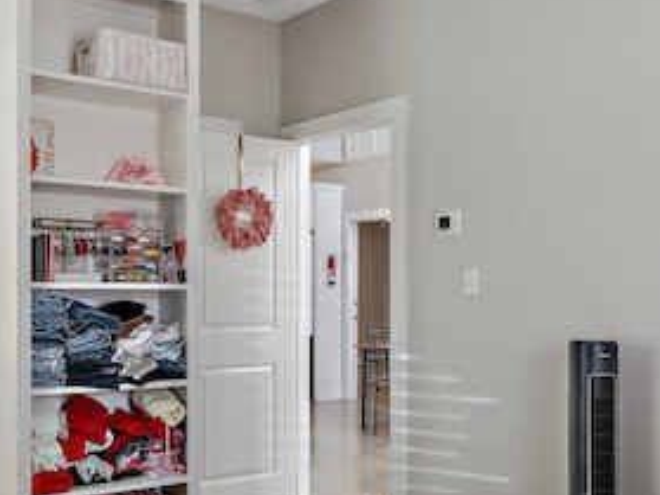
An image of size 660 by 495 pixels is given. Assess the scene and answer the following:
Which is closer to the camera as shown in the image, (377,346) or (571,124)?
(571,124)

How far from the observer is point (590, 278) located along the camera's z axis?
347 centimetres

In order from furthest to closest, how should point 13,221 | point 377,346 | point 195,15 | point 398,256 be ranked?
point 377,346 → point 398,256 → point 195,15 → point 13,221

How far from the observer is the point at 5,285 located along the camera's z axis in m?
2.96

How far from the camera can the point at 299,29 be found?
16.0ft

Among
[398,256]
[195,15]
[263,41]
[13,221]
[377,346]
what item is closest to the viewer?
[13,221]

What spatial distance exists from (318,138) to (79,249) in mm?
1853

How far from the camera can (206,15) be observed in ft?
15.4

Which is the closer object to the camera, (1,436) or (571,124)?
(1,436)

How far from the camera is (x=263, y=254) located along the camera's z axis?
15.4 ft

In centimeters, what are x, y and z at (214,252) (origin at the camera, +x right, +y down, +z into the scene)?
(-62, 3, 447)

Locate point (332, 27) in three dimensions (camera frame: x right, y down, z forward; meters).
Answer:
(0.00, -1.17, 4.65)

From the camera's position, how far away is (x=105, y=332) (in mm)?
3180

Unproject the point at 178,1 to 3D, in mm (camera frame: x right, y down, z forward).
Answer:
(-621, -997, 3448)

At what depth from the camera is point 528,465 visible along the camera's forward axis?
361 cm

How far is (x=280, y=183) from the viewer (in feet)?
15.8

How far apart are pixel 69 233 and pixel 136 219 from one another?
12.4 inches

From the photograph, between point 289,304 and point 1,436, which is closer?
point 1,436

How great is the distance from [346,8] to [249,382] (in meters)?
2.04

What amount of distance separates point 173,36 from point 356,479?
3263 mm

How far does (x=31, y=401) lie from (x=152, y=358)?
50cm

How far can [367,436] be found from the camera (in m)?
7.28

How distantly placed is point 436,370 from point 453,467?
44 cm
